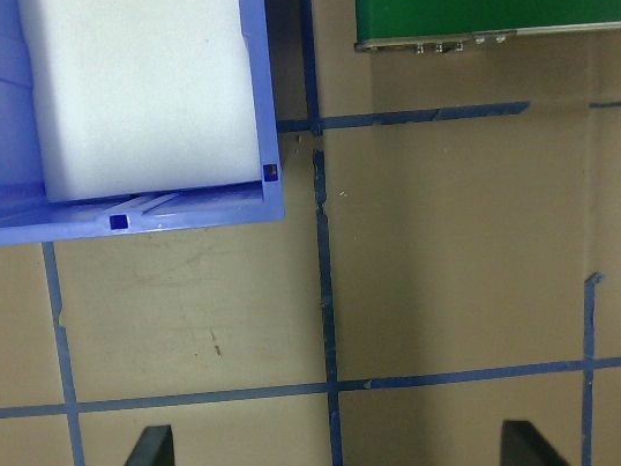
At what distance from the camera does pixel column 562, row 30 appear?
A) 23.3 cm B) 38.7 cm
B) 38.7 cm
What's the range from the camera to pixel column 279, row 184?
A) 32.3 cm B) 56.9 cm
A) 32.3 cm
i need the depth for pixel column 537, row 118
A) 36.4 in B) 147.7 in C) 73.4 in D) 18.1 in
D) 18.1 in
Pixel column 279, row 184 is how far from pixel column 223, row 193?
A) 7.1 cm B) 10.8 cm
B) 10.8 cm
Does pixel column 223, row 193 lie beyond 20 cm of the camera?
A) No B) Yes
B) Yes
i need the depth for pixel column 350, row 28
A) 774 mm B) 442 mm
B) 442 mm
